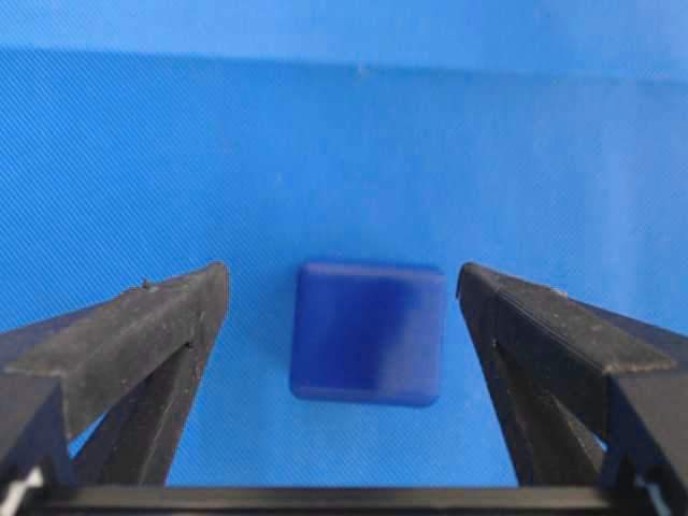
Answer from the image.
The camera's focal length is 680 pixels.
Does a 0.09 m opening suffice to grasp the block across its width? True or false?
True
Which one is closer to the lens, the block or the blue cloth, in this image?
That would be the block.
